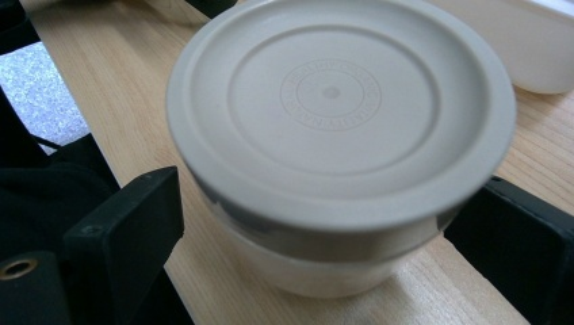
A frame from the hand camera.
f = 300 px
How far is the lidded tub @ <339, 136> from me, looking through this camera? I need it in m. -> 0.066
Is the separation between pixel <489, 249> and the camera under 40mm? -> no
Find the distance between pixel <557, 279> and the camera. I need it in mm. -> 61
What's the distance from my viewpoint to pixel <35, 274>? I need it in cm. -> 5.3
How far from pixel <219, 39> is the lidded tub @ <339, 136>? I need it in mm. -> 43
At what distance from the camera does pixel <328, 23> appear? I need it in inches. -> 3.4
